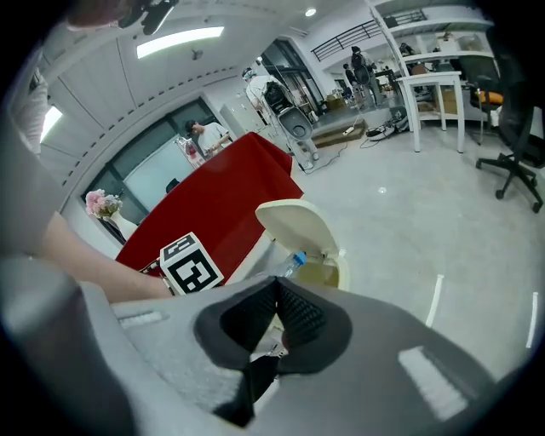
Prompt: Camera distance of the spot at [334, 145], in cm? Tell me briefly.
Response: The spot at [334, 145] has a depth from the camera of 211.7 cm.

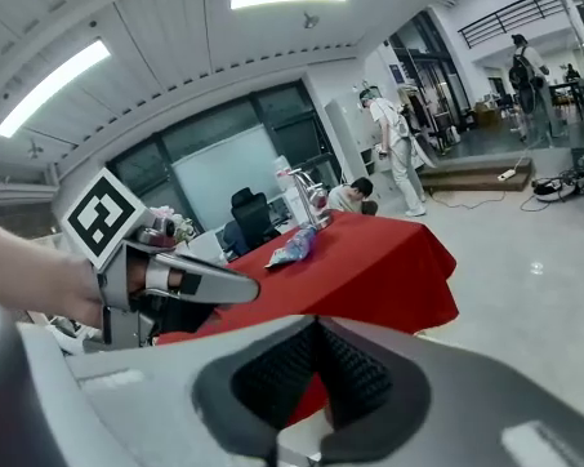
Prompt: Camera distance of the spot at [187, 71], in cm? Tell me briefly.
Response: The spot at [187, 71] has a depth from the camera of 194.2 cm.

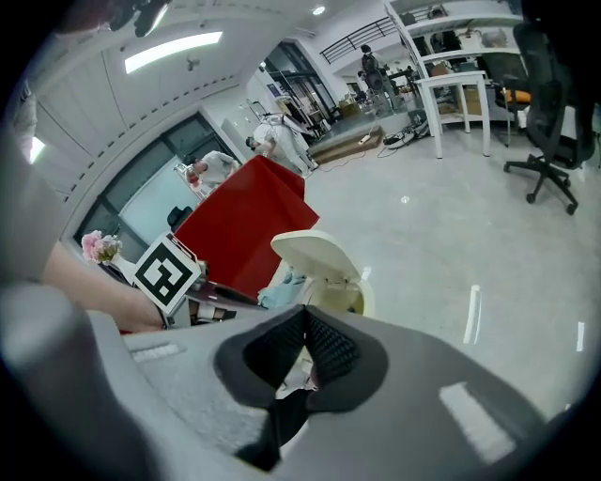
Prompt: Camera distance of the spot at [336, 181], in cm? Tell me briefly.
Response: The spot at [336, 181] has a depth from the camera of 180.2 cm.

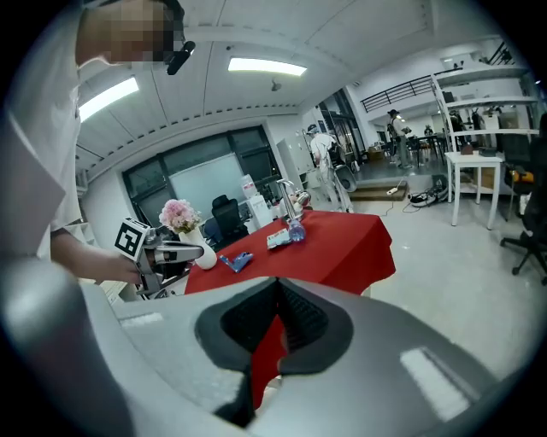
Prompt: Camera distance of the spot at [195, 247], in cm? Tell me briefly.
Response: The spot at [195, 247] has a depth from the camera of 26.6 cm.

